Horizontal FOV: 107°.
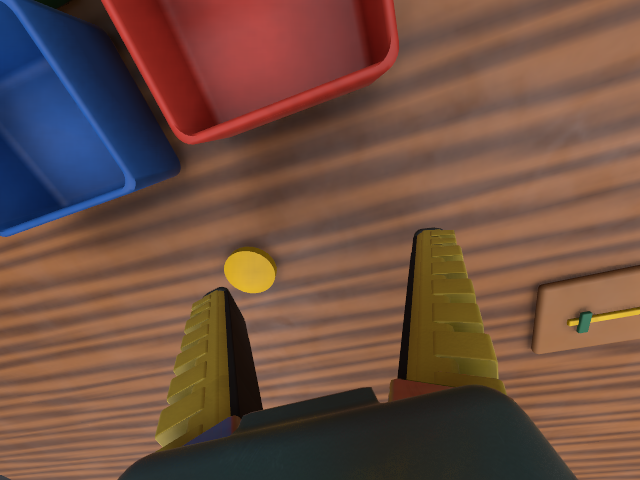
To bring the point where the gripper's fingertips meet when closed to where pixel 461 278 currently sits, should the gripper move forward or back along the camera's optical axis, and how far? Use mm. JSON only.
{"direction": "back", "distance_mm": 54}

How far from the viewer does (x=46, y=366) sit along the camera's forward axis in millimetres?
263

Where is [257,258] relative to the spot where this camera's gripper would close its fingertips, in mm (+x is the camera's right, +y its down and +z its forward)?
(-49, -10, 38)

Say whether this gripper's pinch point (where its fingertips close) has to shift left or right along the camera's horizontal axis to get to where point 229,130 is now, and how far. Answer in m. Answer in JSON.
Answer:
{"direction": "left", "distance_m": 0.042}

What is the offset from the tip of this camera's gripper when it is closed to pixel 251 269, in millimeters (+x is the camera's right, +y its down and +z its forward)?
(-54, -1, 41)

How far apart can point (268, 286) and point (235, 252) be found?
1.48 inches

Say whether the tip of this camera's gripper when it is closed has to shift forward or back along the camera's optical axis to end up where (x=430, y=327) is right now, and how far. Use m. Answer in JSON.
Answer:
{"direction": "back", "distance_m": 0.071}

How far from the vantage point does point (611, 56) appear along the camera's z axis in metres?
0.122

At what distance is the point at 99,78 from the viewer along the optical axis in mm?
111

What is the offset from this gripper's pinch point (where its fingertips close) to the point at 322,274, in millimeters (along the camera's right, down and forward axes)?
(0, 5, 53)

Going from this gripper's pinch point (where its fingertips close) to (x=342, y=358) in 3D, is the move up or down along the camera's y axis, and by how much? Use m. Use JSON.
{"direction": "down", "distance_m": 0.096}

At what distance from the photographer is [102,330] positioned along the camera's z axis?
232 millimetres

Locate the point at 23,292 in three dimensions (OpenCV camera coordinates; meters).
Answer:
(-0.267, 0.047, 0.213)

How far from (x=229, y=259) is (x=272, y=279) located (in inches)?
1.41

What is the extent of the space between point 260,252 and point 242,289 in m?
0.038

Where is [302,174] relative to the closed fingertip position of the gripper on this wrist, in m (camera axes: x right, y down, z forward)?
(-0.013, -0.066, 0.017)

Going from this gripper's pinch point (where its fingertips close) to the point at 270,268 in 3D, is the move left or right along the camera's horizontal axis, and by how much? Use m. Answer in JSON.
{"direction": "left", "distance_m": 0.040}

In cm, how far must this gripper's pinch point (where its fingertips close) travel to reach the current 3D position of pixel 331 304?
7.5

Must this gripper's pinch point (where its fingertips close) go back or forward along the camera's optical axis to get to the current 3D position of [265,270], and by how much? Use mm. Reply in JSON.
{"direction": "forward", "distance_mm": 42}

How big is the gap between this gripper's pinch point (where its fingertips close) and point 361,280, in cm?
6.4
